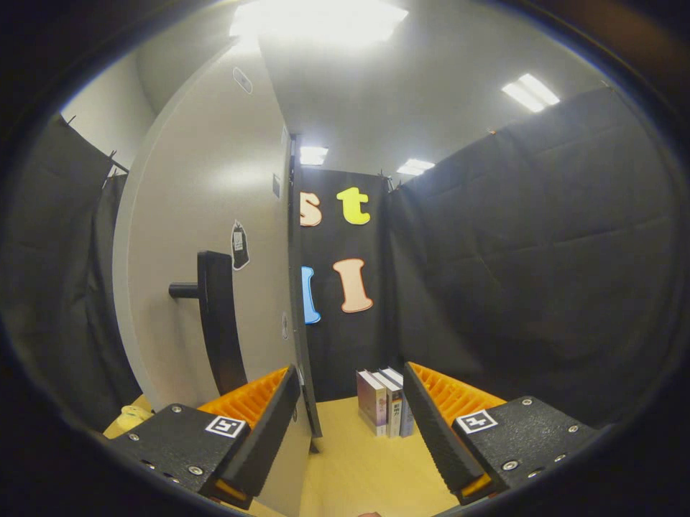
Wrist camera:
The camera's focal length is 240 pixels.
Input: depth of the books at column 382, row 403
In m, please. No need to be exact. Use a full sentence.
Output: Measured from the camera, the books at column 382, row 403 is 0.56 m away.
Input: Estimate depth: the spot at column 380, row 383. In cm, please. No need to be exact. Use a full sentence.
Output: The range from the camera to the spot at column 380, row 383 is 60 cm.
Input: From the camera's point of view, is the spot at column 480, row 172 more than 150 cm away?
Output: no
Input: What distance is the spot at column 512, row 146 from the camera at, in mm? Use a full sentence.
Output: The estimated depth of the spot at column 512, row 146 from the camera is 773 mm.
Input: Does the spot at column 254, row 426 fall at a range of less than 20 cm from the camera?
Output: yes
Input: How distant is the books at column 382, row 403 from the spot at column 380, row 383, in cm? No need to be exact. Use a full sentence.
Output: As the crow flies, the spot at column 380, row 383 to the books at column 382, row 403 is 7 cm.
